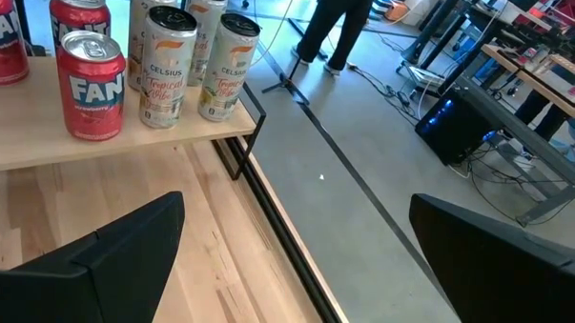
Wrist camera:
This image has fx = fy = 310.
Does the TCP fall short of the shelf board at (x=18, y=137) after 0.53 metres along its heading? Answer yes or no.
no

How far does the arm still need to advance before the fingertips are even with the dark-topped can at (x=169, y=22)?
approx. 0.276 metres

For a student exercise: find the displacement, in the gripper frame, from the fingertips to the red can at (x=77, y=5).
0.245 metres to the left, 0.092 metres up, 0.302 metres forward

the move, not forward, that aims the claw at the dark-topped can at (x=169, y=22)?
0.130 metres to the left, 0.071 metres up

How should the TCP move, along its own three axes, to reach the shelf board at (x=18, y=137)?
0.308 metres to the left, 0.053 metres down, 0.240 metres forward

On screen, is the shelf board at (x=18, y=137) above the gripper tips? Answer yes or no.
yes

